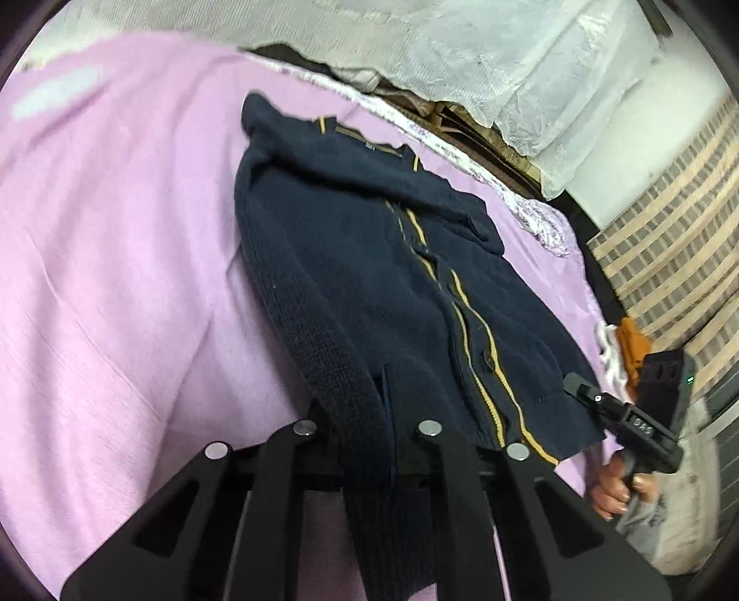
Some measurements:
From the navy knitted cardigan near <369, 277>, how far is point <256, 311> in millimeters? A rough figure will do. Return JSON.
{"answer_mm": 76}
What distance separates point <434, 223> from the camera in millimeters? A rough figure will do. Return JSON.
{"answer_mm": 278}
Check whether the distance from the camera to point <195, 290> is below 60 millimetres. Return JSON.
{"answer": false}
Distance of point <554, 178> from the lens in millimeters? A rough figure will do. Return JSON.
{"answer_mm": 751}
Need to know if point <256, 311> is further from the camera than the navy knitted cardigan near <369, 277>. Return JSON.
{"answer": false}
